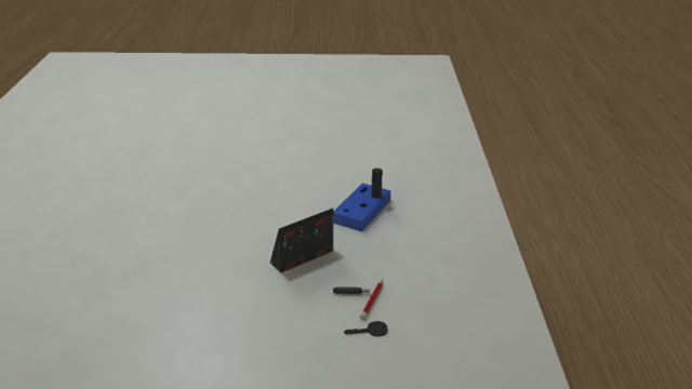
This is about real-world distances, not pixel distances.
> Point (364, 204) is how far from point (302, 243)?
17 centimetres
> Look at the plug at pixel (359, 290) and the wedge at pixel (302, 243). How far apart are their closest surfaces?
8 centimetres
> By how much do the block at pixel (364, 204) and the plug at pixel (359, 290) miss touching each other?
15 centimetres
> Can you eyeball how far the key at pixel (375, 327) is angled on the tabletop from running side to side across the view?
9 degrees
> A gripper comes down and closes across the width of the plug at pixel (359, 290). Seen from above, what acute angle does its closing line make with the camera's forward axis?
1 degree
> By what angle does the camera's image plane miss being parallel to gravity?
31 degrees
